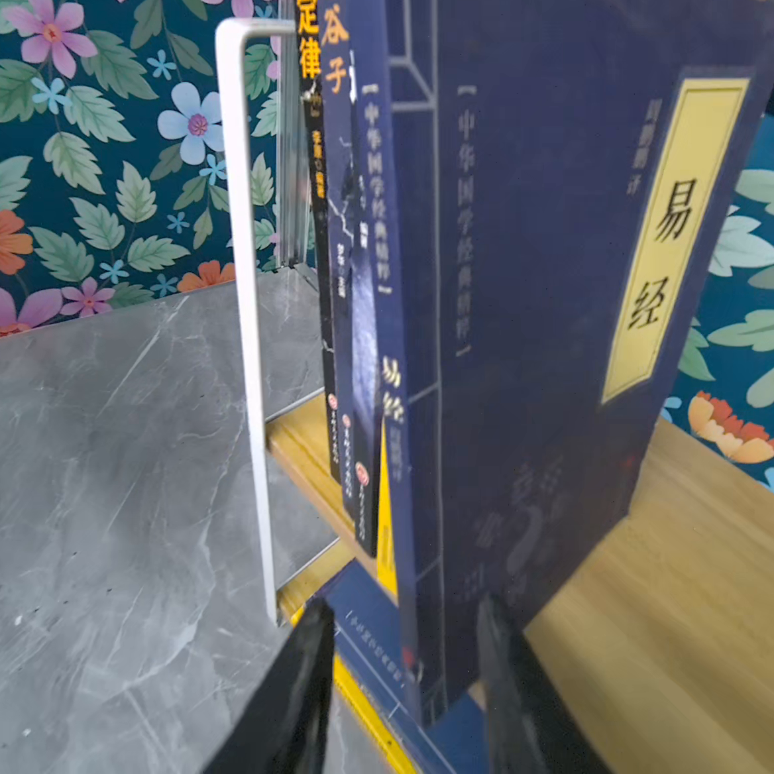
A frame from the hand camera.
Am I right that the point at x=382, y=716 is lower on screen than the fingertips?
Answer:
yes
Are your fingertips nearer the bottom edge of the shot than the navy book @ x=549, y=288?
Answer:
yes
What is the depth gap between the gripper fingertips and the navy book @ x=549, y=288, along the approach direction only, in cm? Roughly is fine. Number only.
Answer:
5
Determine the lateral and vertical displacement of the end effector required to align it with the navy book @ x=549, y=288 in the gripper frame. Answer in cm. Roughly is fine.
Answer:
right: 4, then up: 5
